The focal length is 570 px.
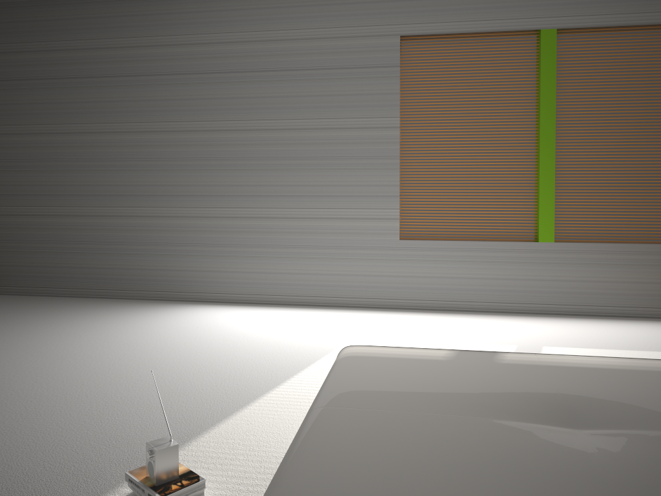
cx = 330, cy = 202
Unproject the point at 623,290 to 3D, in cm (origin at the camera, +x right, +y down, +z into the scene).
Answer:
(262, 79, 512)

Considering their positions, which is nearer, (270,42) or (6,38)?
(270,42)

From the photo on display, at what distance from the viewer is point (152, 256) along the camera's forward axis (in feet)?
19.3

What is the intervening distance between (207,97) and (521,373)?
14.7 ft

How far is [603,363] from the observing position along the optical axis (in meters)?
2.15

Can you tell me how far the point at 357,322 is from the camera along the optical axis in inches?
195

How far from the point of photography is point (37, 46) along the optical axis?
602 centimetres

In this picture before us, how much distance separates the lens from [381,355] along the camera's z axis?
2.25m

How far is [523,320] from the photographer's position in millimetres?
5029

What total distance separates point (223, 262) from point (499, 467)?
182 inches

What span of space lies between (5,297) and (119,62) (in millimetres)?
2764

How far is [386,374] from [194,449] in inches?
43.1

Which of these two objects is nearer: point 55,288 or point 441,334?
point 441,334

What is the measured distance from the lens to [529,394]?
6.01 feet

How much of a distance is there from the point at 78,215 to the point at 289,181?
2.31 metres

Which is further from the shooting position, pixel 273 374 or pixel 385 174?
pixel 385 174

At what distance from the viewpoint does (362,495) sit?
123 centimetres

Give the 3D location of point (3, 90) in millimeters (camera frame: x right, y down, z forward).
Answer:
(-3500, -1194, 6109)

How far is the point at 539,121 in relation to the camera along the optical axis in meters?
5.20

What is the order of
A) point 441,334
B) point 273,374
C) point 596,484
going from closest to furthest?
point 596,484 < point 273,374 < point 441,334

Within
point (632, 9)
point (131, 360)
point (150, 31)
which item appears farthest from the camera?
point (150, 31)

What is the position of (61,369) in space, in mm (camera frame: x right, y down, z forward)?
(-1740, 1080, 3684)

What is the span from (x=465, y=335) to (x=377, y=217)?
1.46m
